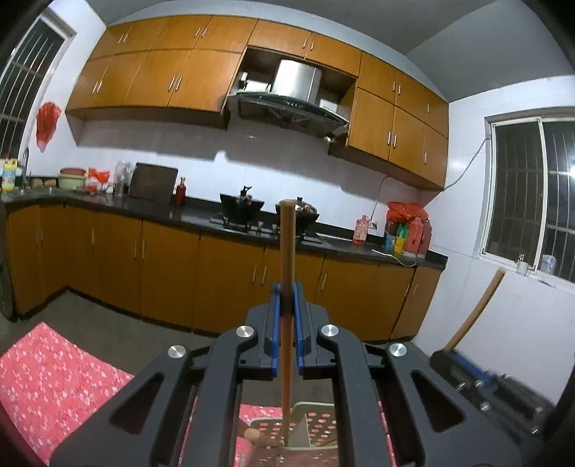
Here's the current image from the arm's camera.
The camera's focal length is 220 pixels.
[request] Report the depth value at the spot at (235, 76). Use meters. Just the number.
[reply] 1.26
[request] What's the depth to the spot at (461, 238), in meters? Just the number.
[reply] 1.42
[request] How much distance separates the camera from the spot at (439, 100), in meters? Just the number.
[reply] 1.52
